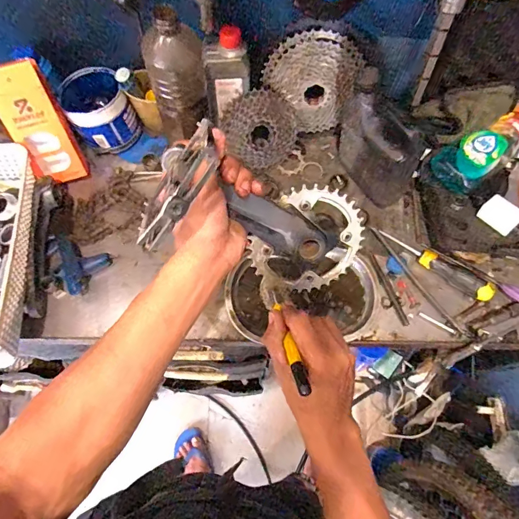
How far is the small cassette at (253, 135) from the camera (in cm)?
64.5
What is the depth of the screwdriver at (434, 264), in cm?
61.5
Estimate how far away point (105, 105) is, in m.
0.607
